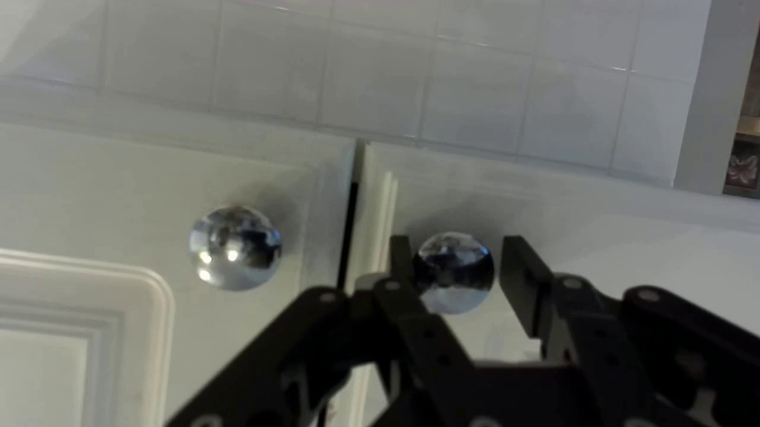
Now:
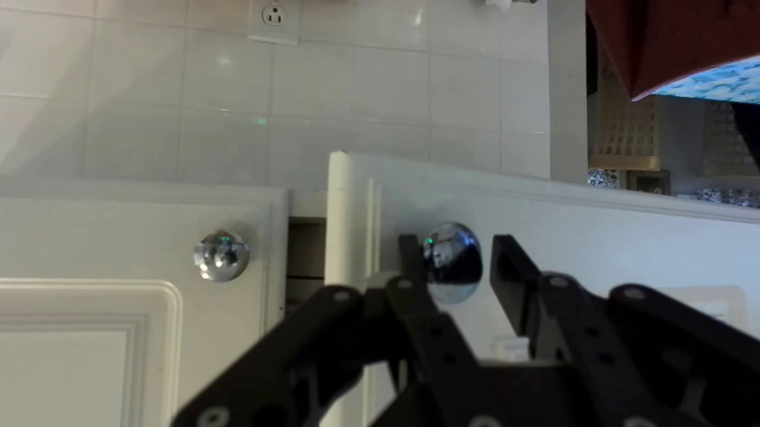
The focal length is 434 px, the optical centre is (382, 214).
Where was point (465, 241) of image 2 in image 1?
moved
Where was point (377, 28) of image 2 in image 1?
out of view
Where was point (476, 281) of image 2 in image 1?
moved
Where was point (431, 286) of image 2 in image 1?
moved
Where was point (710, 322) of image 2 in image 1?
on the gripper
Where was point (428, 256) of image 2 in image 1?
moved
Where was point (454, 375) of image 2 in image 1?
on the gripper
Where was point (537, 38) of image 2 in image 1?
out of view
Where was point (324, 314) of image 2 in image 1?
on the gripper
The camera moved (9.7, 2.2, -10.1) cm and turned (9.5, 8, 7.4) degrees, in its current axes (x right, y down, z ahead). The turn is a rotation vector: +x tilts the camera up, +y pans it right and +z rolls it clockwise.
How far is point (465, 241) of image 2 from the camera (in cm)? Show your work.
Same point in image 1: it moved, so can't triangulate
Estimated depth ≈ 16.5 cm
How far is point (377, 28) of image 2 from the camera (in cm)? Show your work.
Same point in image 1: out of view, so can't triangulate
Estimated depth ≈ 59.4 cm
